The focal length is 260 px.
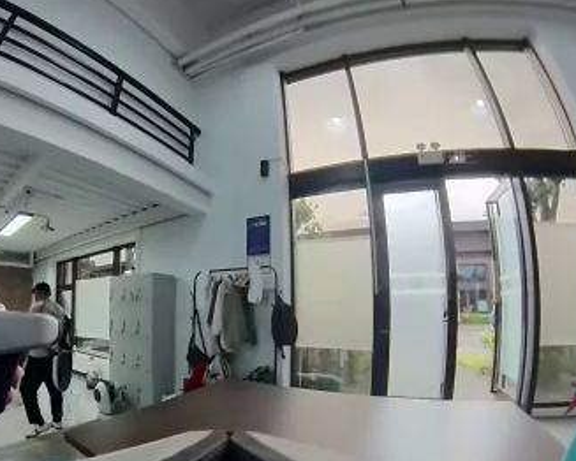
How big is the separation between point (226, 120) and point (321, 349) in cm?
313.6

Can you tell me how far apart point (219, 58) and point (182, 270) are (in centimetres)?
301.0

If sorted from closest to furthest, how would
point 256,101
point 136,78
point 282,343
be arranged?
point 282,343, point 136,78, point 256,101

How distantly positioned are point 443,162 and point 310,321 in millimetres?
2198

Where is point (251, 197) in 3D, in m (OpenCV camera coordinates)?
(-0.419, -0.385, 3.136)

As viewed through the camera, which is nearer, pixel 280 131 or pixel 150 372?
pixel 150 372

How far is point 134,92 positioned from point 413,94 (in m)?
3.172

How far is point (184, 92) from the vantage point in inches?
143.72

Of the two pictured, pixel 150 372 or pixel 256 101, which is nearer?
pixel 150 372

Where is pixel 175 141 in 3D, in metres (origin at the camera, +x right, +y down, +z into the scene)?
(-1.369, -1.182, 3.229)

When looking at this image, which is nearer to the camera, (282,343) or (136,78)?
(282,343)

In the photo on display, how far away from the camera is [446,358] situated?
90.78 inches

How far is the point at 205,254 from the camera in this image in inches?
123.65

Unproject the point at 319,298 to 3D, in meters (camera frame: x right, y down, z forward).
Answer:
(0.363, 0.731, 2.901)

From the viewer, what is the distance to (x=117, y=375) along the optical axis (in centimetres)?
262.8

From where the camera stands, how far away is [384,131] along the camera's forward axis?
3143 mm

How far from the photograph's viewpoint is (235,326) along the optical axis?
90.89 inches

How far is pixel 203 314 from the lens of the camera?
2703 mm

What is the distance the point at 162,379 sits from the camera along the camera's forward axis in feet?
8.710

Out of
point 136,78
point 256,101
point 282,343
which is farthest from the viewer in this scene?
point 256,101

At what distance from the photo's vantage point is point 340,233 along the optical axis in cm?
302.6

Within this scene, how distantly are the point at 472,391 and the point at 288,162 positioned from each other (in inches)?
132.34

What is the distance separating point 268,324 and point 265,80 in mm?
3163
